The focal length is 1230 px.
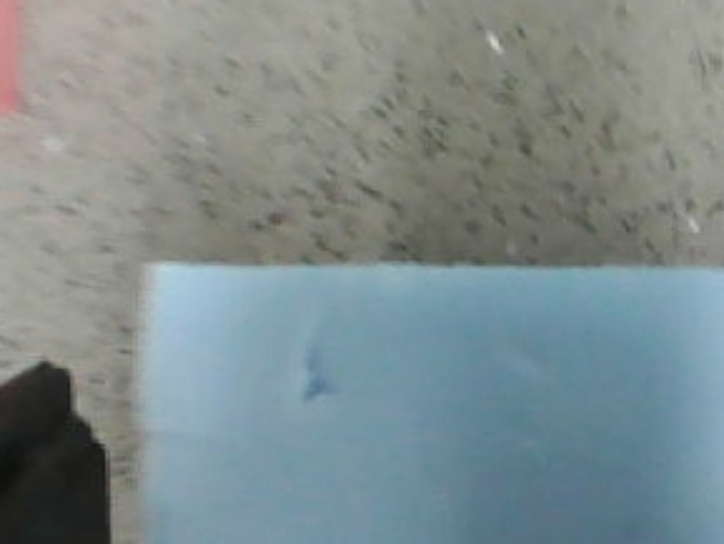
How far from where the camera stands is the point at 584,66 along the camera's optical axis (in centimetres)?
22.6

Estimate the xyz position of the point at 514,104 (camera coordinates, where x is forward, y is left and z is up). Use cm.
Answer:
(23.0, -2.9, 3.2)

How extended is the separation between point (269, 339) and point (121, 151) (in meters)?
0.144

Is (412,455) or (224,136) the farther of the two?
(224,136)

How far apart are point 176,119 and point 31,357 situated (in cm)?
5.5

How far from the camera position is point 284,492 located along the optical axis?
0.116 metres

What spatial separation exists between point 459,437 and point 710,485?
0.022m

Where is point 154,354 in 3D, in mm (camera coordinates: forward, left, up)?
(121, 20, -8)

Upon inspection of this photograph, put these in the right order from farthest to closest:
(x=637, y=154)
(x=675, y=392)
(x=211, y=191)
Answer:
(x=211, y=191), (x=637, y=154), (x=675, y=392)

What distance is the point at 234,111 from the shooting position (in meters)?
0.246

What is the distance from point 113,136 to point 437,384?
0.512 ft

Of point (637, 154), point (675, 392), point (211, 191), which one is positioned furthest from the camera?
point (211, 191)

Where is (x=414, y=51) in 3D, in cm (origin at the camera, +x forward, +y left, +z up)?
(23.6, -1.0, 4.3)

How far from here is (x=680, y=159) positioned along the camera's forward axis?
8.66 inches

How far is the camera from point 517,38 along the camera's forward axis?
9.08 inches

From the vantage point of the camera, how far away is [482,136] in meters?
0.231

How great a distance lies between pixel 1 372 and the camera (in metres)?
0.256

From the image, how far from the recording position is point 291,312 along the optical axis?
4.62 inches

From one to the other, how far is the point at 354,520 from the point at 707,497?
32 millimetres

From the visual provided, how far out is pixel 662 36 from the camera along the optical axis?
0.223m

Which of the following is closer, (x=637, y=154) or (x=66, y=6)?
(x=637, y=154)
